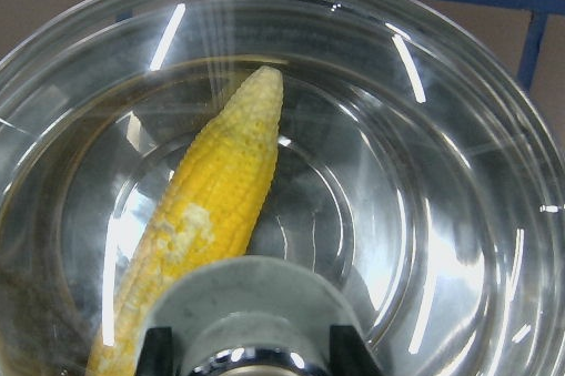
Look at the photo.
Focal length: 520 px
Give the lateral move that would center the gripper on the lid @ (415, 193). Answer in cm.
8.7 centimeters right or so.
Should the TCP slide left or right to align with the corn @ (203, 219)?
Left, judging by the image.
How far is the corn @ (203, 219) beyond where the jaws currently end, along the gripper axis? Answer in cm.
Looks like 6.9 centimeters.
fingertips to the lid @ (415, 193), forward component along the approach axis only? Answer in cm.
9.8 centimeters more.
